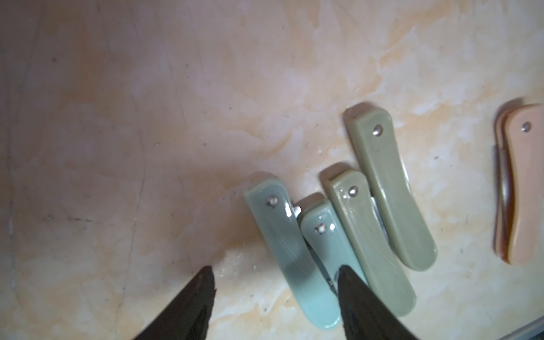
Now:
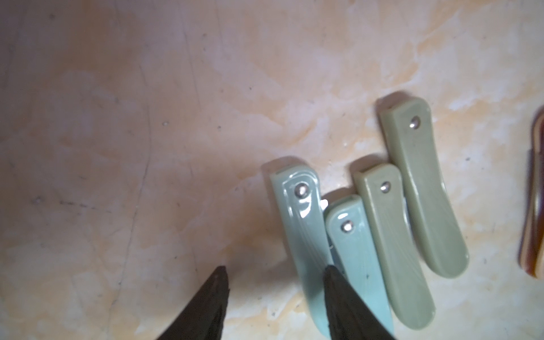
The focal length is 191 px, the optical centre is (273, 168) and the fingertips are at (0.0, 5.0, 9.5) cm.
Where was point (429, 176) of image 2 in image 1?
[394, 178]
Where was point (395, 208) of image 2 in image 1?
[364, 209]
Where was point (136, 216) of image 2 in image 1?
[135, 227]
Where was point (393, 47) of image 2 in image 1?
[357, 63]
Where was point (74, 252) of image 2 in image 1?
[83, 262]
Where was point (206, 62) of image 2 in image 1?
[189, 89]
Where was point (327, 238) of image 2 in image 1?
[304, 239]
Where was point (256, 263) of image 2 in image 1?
[246, 264]
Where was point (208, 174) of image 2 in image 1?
[197, 186]
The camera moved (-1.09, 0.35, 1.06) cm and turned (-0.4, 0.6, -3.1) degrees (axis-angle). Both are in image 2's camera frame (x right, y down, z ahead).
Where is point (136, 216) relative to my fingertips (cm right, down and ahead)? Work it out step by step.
Match in image 1: (135, 227)
Lens distortion: small
Corrected for the turn = (135, 227) rotated by (0.4, -0.6, 3.1) degrees = (129, 218)
Parallax in x = 129 - 136 = -7 px, too small to triangulate
Estimated depth ≈ 8.9 cm
Right of the camera = (x - centre x) * depth / focal length = (136 - 273) * 8.9 / 191 = -6.4 cm
Down from the camera = (y - centre y) * depth / focal length = (216 - 168) * 8.9 / 191 = 2.2 cm
Offset = (right, down, depth) - fingertips = (-6.4, 2.2, 8.9) - (0.0, 5.0, 9.5) = (-6.4, -2.8, -0.6) cm
Would the fingertips close on that exact spot? no
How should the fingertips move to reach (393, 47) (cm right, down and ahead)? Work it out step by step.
Match in image 1: (357, 63)
Lens distortion: small
Corrected for the turn = (357, 63) rotated by (0.4, -0.6, 3.1) degrees = (361, 66)
Parallax in x = 361 - 393 = -32 px
Pixels from centre = 361 - 273 = 88 px
Depth = (focal length * move right - pixels from centre * move ahead) / parallax = (191 * (-1.09) - 88 * 1.06) / (-32) = (-208.19 - 93.28) / (-32) = -301.47 / (-32) = 9.4 cm
Right of the camera ≈ 6.0 cm
Down from the camera ≈ -5.6 cm
Offset = (right, down, depth) - fingertips = (6.0, -5.6, 9.4) - (0.0, 5.0, 9.5) = (6.0, -10.6, -0.1) cm
Would the fingertips close on that exact spot? no
